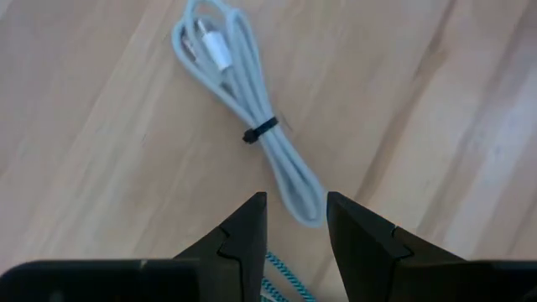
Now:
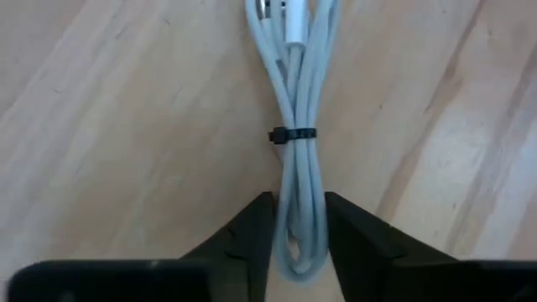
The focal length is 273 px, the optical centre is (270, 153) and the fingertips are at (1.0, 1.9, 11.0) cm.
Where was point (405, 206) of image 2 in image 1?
[390, 176]
